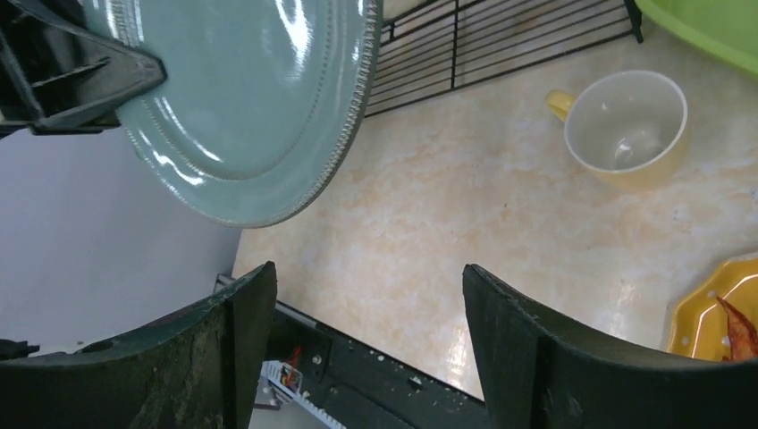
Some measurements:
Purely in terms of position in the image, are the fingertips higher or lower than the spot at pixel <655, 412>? Higher.
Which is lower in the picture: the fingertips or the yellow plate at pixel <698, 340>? The yellow plate at pixel <698, 340>.
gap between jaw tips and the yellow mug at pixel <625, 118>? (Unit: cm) 31.1 centimetres.
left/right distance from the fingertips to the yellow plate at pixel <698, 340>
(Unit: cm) Right: 26.0 centimetres.
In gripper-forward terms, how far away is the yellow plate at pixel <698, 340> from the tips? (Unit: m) 0.041 metres.
